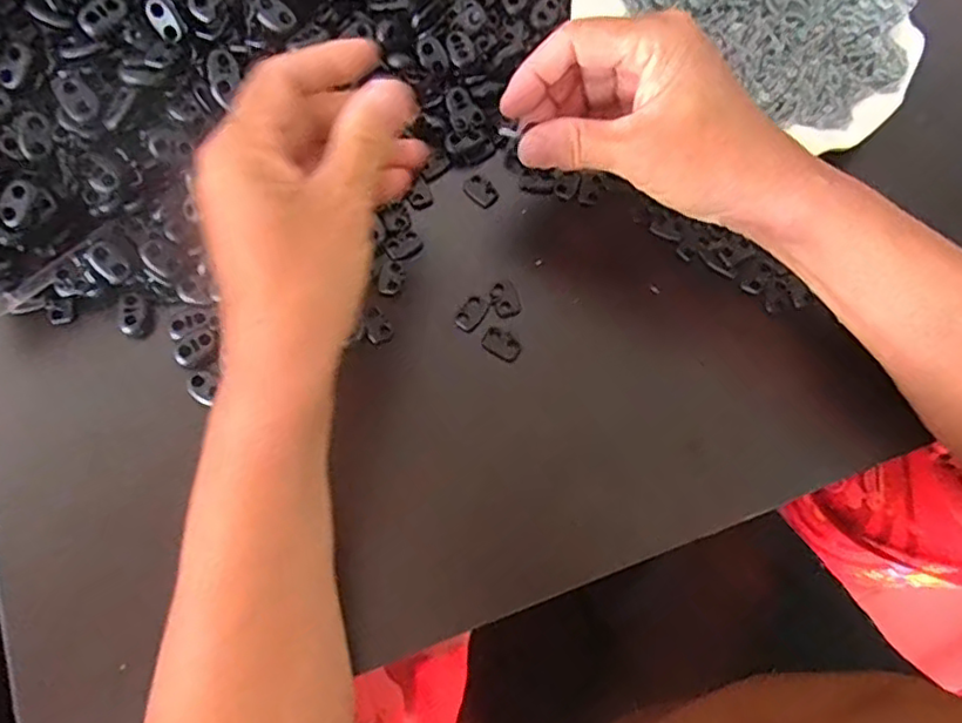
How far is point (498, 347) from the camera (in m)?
0.34
